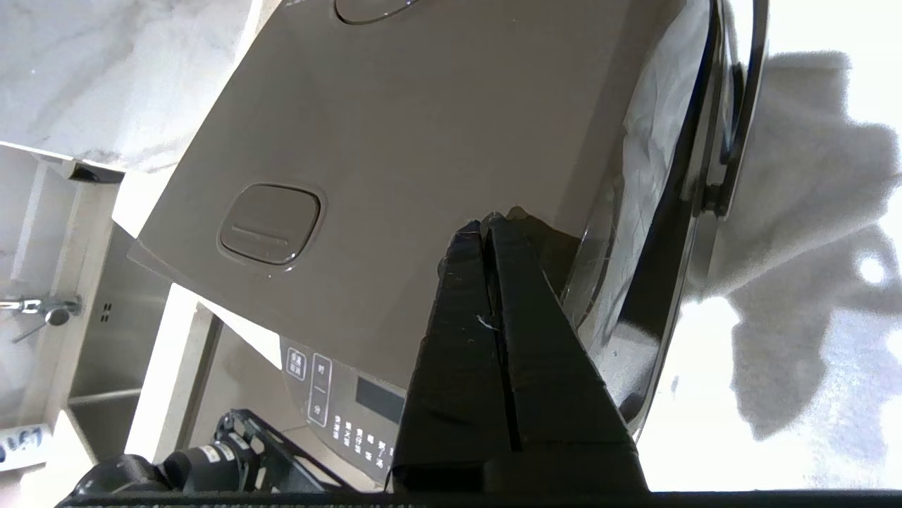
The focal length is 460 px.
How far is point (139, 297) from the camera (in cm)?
115.2
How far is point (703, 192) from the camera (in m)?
0.212
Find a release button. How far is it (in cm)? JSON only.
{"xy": [272, 223], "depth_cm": 22.0}
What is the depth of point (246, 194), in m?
0.237
